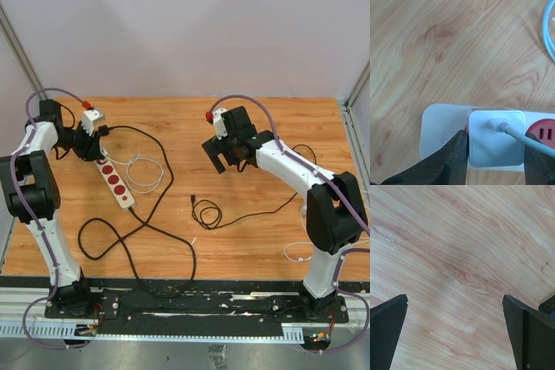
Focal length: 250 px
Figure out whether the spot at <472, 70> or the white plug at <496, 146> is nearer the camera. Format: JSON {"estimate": "white plug at <496, 146>"}
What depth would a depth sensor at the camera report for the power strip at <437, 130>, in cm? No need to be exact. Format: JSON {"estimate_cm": 18}
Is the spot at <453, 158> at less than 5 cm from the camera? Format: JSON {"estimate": false}
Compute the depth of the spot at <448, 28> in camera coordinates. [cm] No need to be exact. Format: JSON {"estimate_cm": 21}
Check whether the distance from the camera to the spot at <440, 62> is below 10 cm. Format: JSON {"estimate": false}
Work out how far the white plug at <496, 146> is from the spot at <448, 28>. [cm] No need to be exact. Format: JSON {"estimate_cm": 11}
